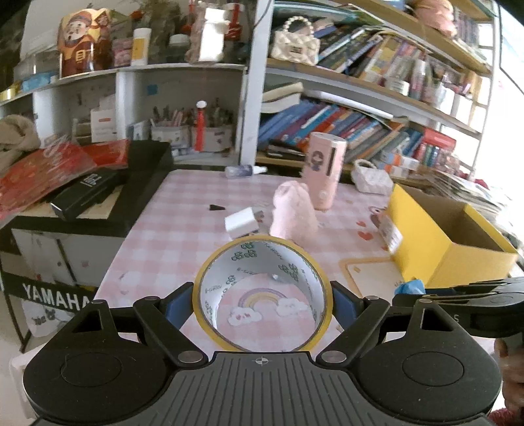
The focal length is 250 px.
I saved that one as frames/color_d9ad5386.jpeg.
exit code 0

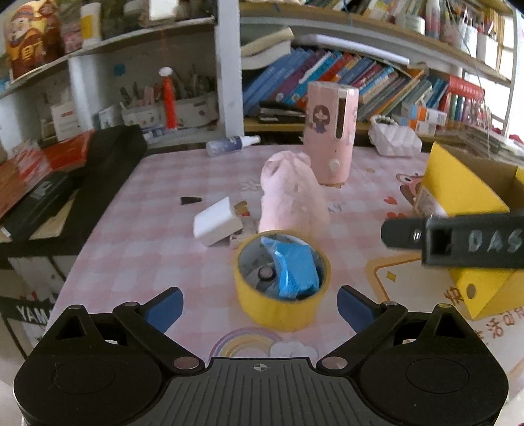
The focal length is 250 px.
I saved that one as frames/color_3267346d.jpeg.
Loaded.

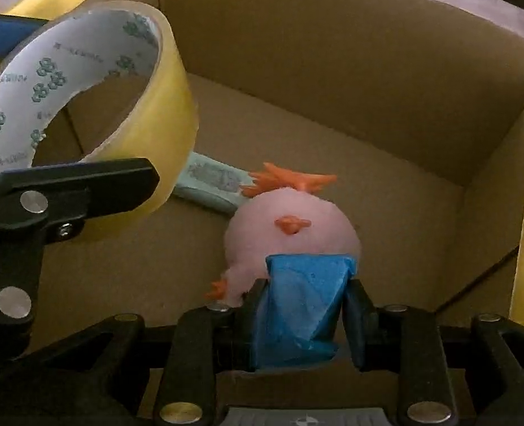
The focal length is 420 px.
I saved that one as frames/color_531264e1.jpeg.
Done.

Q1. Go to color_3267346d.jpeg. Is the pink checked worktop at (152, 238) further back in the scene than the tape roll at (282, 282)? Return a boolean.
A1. true

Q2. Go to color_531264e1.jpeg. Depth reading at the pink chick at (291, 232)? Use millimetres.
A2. From where the picture was taken, the pink chick at (291, 232) is about 178 millimeters away.

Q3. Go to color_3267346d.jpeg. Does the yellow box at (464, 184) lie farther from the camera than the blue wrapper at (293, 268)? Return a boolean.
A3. true

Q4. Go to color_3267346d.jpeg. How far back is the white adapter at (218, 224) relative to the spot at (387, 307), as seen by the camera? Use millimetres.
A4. The depth of the white adapter at (218, 224) exceeds that of the spot at (387, 307) by 189 millimeters.

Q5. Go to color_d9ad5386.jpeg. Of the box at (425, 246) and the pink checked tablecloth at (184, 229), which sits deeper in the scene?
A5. Between the box at (425, 246) and the pink checked tablecloth at (184, 229), the more distant from the lens is the pink checked tablecloth.

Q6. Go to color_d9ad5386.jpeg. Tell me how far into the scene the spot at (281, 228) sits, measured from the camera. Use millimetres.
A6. The scene depth at the spot at (281, 228) is 391 millimeters.

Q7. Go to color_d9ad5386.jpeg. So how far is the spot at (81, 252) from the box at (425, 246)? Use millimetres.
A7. Going straight from the spot at (81, 252) to the box at (425, 246) covers 1192 millimeters.

